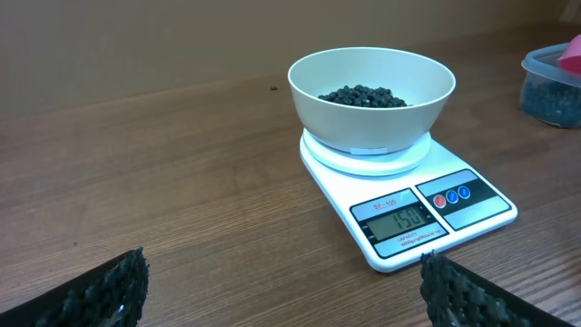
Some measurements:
Measured from the camera, the white bowl is 26 cm away.
Measured from the camera, the scale is 27 cm away.
Measured from the camera, the display is 26 cm away.
